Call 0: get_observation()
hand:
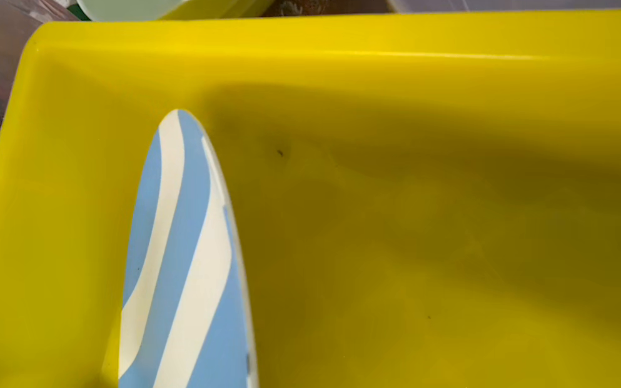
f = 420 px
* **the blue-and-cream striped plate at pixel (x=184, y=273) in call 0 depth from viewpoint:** 5.0 in
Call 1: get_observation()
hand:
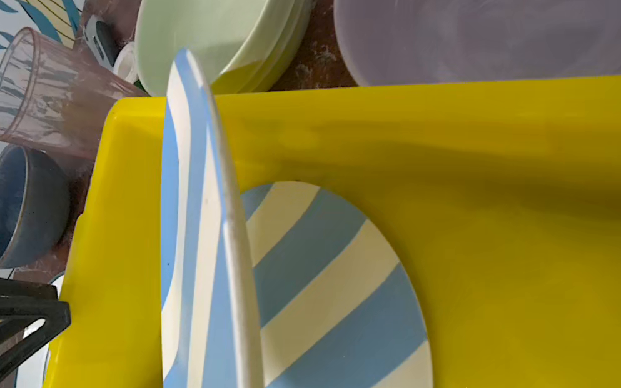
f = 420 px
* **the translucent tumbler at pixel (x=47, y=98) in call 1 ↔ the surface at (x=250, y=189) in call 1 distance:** 6.3 in
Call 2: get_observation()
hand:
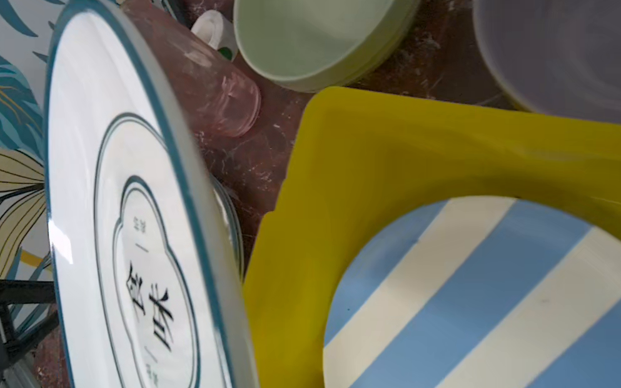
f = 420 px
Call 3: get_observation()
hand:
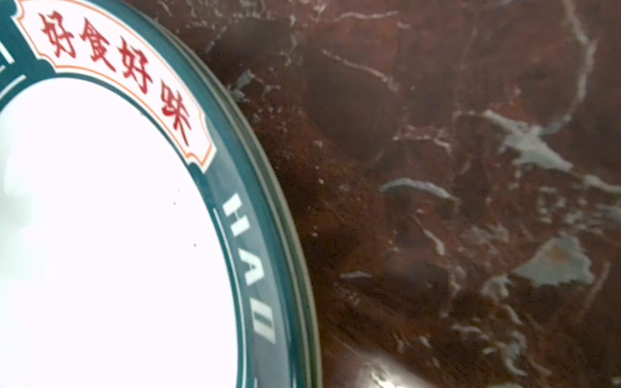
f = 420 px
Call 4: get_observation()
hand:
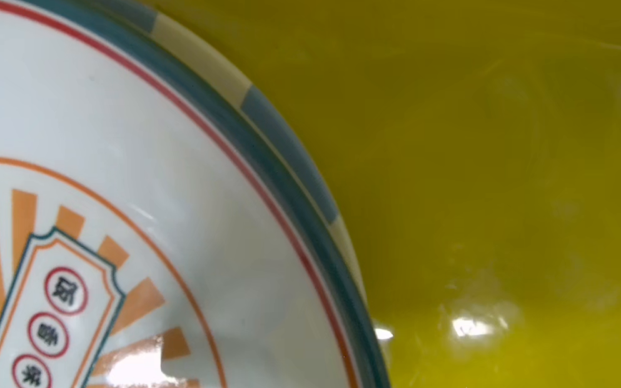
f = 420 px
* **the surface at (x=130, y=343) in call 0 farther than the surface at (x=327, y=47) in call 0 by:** 1.9 in
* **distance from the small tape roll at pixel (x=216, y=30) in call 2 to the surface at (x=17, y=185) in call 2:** 15.9 in
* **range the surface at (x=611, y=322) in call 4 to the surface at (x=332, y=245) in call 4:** 3.9 in
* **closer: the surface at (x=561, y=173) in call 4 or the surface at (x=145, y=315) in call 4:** The surface at (x=145, y=315) in call 4
